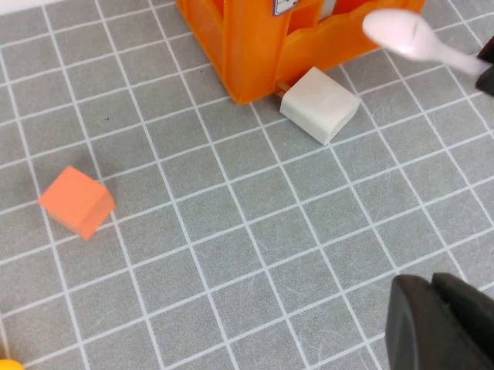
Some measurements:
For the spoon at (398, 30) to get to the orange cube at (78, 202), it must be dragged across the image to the left.
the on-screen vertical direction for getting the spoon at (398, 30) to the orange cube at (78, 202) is down
